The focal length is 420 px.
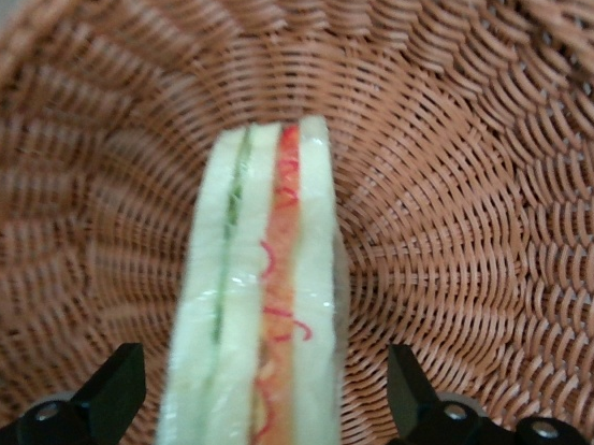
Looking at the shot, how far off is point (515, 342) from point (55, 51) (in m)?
0.235

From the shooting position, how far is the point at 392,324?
0.205 m

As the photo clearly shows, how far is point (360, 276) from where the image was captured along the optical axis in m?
0.201

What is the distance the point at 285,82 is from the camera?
18.6 centimetres

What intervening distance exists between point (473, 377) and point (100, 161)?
21.1cm

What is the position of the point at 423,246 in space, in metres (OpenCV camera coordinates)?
(0.059, 0.011, 0.195)

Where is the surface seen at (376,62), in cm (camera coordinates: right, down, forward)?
(3.5, -7.0, 18.2)

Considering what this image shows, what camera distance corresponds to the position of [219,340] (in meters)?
0.126

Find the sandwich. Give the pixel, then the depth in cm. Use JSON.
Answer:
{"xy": [260, 309], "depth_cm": 12.8}

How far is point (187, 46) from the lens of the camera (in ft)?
0.590

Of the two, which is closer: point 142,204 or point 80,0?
point 80,0

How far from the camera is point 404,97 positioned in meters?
0.184

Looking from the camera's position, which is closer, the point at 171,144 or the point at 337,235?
the point at 337,235

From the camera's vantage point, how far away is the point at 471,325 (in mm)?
203

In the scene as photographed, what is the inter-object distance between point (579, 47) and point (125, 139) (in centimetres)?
18.7

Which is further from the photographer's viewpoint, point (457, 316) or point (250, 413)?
point (457, 316)

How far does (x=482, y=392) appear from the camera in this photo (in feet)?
0.670

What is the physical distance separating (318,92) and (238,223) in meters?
0.077
